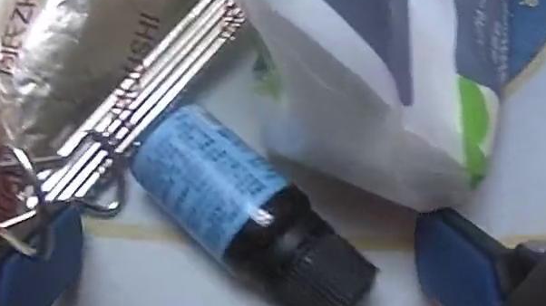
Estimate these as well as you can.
Which vertical direction in the frame gets the small bottle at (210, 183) over to the gold foil packet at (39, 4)?
up
The small bottle narrower than 0.4 in? Yes or no?
no
Horizontally in the photo, is the path from the small bottle to the gold foil packet to the right or to the left?
left
